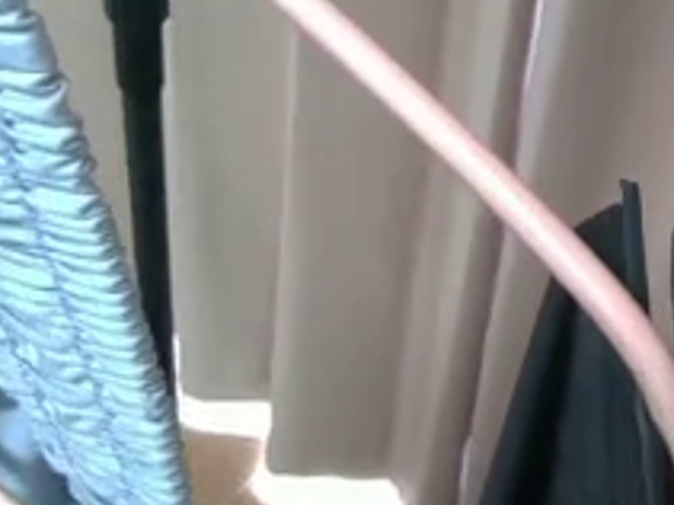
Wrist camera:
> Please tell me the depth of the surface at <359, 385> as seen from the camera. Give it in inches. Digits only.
40.3
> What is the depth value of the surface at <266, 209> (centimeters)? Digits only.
95.6
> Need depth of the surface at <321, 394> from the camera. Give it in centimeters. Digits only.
107.3
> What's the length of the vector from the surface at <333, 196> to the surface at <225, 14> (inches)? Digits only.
6.4
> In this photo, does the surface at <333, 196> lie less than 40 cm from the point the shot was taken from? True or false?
false
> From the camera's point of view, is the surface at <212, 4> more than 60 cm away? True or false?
true
